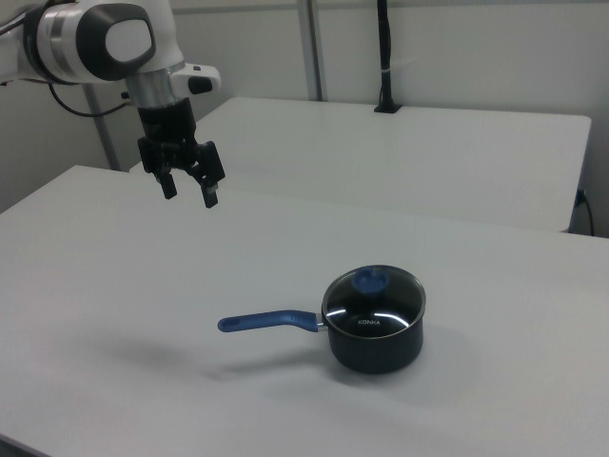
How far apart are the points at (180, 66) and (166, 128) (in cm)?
8.8
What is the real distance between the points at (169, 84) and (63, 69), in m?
0.14
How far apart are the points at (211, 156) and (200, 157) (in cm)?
1.9
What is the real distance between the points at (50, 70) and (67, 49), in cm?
5.7
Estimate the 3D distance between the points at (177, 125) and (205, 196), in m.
0.12
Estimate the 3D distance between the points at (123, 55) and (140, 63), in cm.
3.7
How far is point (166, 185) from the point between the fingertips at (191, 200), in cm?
5.0
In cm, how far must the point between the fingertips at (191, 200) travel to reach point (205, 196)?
5.2
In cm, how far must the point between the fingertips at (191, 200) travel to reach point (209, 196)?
5.6
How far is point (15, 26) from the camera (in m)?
0.72
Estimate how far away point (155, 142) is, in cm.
83.6
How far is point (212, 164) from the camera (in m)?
0.84
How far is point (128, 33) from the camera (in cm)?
70.2
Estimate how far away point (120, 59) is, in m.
0.70
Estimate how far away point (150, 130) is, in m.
0.83
